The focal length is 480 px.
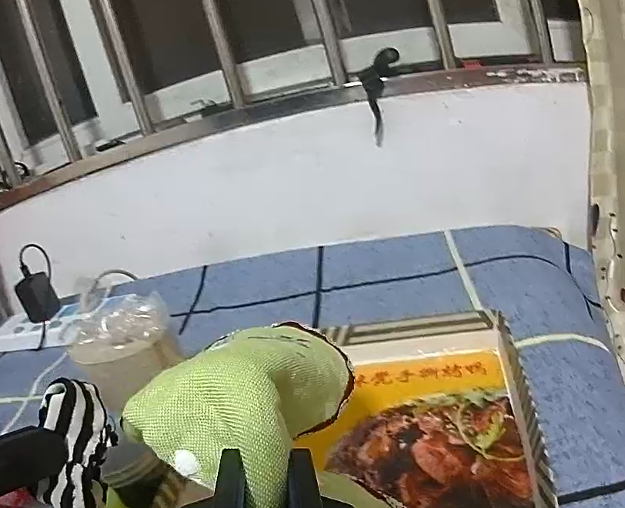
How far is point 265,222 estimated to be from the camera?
2.167 ft

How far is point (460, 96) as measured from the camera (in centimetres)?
56.8

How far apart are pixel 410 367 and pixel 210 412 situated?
0.28m

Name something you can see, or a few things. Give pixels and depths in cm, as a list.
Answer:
- yellow cardboard food box [447, 435]: 29.1 cm

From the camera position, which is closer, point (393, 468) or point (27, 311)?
point (393, 468)

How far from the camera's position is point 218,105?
650 mm

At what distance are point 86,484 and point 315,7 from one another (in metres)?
0.58

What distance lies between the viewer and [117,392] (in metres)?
0.30

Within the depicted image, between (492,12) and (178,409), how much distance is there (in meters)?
0.69

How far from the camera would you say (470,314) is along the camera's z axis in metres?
0.37

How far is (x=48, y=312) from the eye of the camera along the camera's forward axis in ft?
1.96

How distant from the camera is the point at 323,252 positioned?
1.997 feet

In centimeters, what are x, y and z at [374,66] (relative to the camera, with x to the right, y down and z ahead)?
(8.2, -24.2, 57.3)

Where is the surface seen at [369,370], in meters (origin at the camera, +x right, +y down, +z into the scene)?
(0.048, 0.094, 0.378)

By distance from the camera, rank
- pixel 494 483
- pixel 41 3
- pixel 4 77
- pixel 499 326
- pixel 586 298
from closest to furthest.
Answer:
pixel 494 483, pixel 499 326, pixel 586 298, pixel 41 3, pixel 4 77

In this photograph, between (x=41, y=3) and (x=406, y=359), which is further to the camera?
(x=41, y=3)

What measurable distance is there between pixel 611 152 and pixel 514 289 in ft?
0.92

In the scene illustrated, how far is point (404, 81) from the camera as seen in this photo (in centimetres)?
57.3
